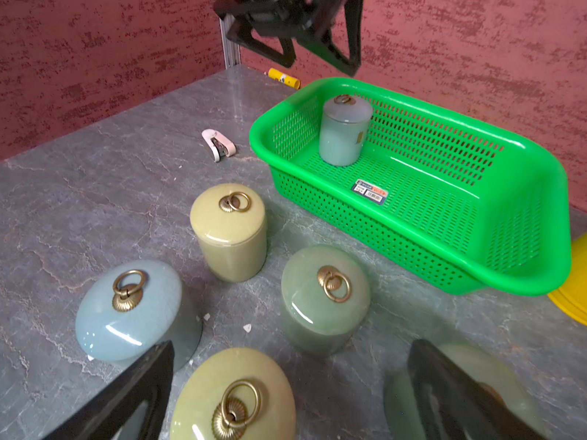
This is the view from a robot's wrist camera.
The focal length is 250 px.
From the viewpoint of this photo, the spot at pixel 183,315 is 21.7 centimetres away.
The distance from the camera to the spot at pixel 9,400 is 22.5 centimetres.
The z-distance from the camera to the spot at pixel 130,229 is 34.5 centimetres.
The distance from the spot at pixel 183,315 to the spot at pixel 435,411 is 19.7 centimetres.
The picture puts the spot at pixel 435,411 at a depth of 8.3 centimetres.
